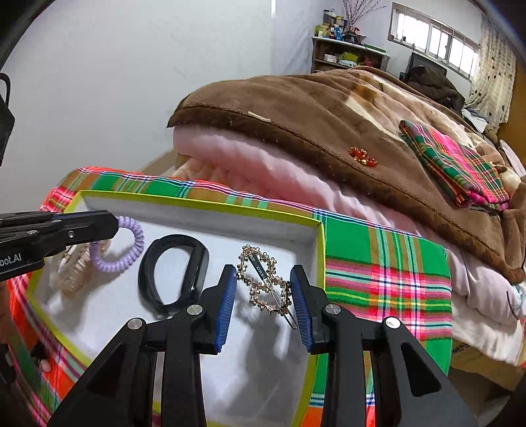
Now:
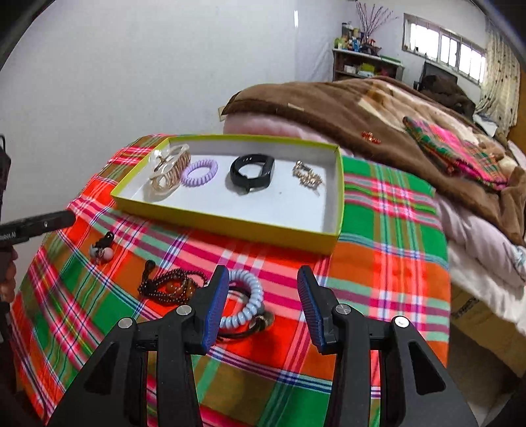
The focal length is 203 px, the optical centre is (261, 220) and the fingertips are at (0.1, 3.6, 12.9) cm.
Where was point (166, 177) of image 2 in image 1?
[71, 278]
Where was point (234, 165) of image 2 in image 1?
[149, 258]
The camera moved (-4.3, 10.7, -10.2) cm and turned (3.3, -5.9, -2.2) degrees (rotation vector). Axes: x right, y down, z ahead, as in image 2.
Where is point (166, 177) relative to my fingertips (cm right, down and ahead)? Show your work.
Same point in image 1: (71, 278)
Lens distortion: too large to triangulate
Depth: about 23.1 cm
Right of the camera: about -11.9 cm
Down from the camera: about -5.5 cm
From the fingertips = (right, down, depth) - fingertips = (-11.9, -5.5, 23.1) - (0.1, 3.6, 12.9) = (-12.0, -9.1, 10.2) cm
Between the fingers? no
